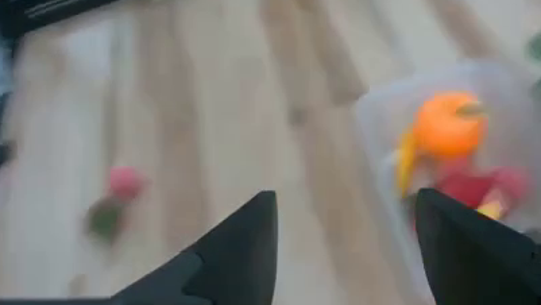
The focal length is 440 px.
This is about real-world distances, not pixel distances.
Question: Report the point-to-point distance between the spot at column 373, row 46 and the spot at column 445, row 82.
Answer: About 3.4 in.

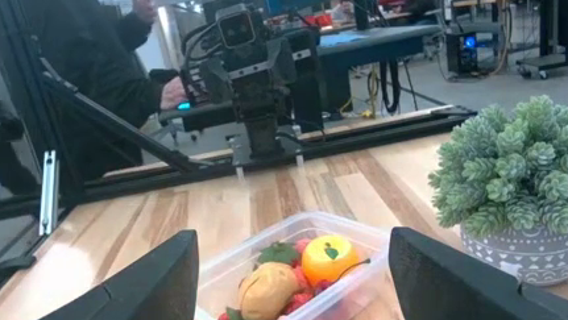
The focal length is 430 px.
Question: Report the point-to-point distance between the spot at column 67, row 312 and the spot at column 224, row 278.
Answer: About 13.3 in.

